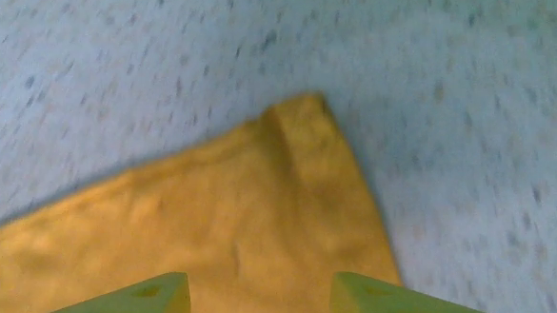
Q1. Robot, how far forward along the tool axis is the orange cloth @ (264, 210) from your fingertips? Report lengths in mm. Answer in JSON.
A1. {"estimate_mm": 44}

